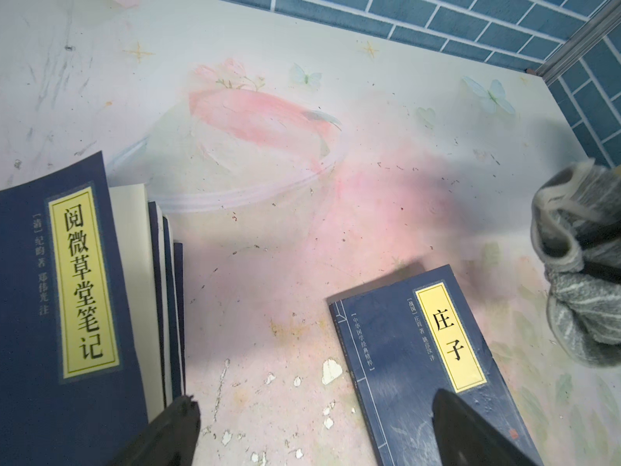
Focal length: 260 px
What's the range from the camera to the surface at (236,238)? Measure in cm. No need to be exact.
25

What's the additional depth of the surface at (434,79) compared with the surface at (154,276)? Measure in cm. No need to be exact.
28

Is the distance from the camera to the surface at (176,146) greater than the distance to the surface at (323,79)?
no

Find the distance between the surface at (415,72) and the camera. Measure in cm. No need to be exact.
44

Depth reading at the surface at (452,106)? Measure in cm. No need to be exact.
43

